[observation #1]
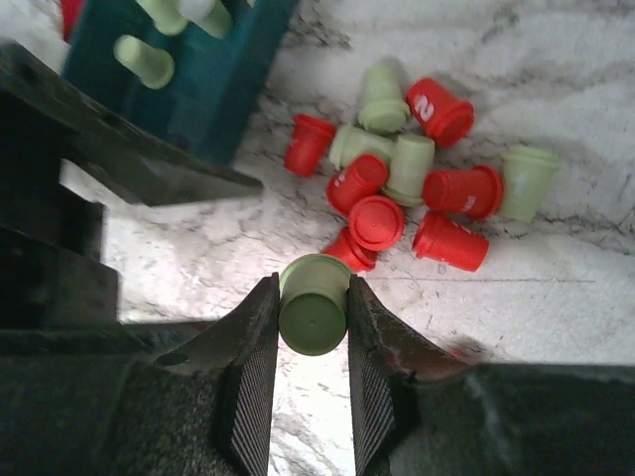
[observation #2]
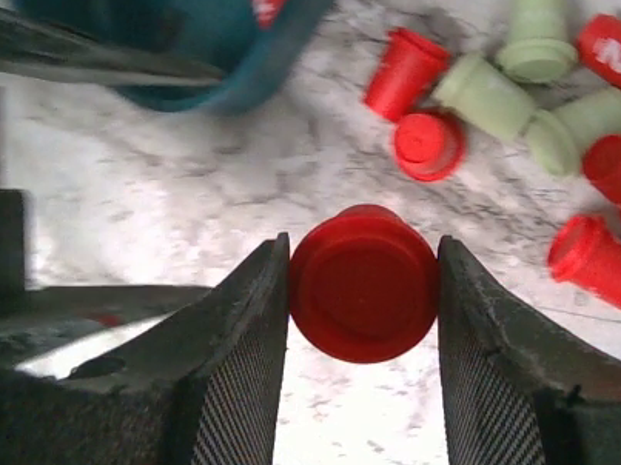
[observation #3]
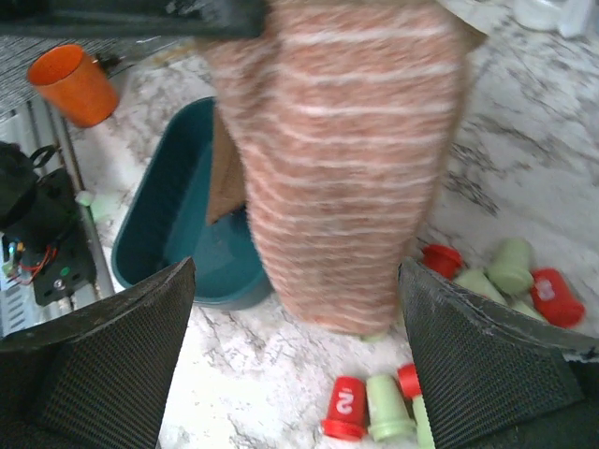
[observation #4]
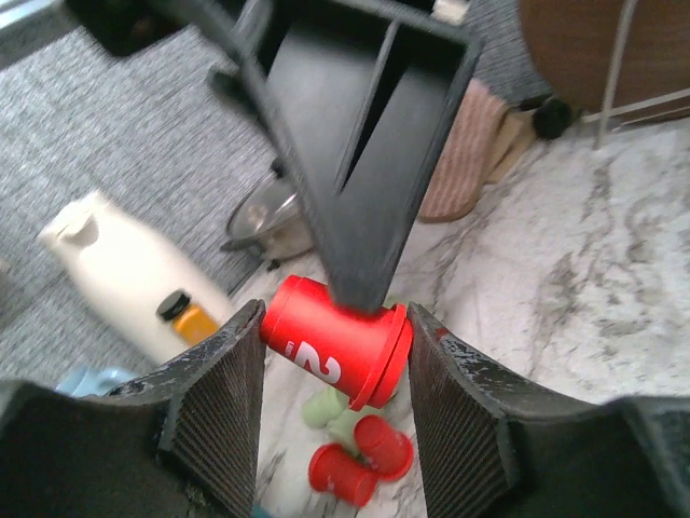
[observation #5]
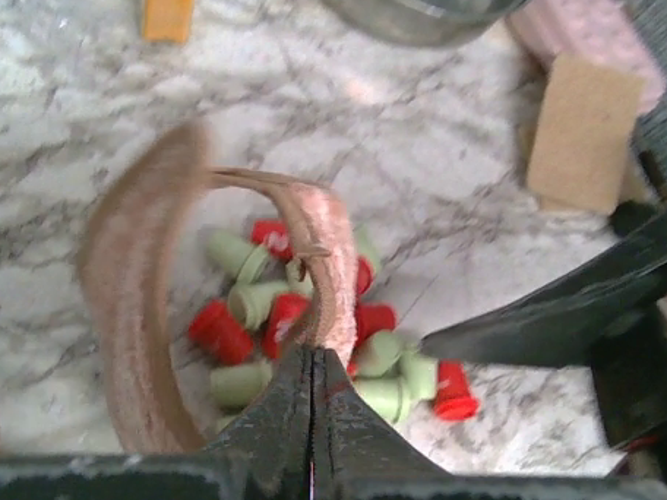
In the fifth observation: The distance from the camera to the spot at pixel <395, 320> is 46 cm.
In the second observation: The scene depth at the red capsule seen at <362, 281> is 14 cm.
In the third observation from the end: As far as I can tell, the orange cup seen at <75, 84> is 49 cm from the camera.
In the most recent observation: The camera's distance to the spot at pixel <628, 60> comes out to 65 cm.
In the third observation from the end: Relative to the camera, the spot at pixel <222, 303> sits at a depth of 32 cm.
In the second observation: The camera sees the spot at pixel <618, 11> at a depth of 28 cm.
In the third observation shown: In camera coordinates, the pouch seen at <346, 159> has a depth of 15 cm.
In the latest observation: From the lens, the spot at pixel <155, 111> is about 49 cm away.
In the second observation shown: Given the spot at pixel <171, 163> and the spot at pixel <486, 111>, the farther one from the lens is the spot at pixel <171, 163>.
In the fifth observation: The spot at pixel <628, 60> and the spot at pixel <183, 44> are 48 cm apart.
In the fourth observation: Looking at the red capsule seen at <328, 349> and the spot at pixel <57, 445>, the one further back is the red capsule seen at <328, 349>.
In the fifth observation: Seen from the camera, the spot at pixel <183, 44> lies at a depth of 53 cm.
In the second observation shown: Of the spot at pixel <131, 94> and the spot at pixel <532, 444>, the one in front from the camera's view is the spot at pixel <532, 444>.
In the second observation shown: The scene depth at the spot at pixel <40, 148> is 39 cm.
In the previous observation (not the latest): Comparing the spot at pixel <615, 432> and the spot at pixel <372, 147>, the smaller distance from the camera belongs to the spot at pixel <615, 432>.
